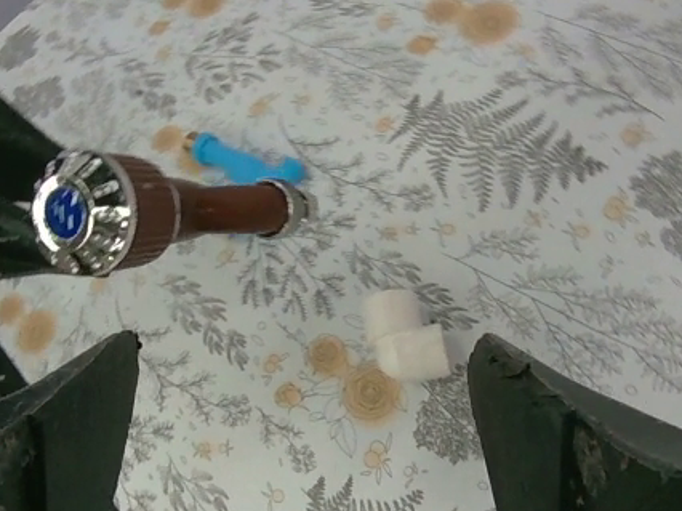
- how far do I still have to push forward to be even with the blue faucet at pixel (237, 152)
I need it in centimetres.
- 31.4cm
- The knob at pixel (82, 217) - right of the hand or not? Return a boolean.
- False
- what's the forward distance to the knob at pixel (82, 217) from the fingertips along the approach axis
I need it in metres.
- 0.046m
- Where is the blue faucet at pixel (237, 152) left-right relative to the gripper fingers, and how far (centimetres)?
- Left: 5.3cm
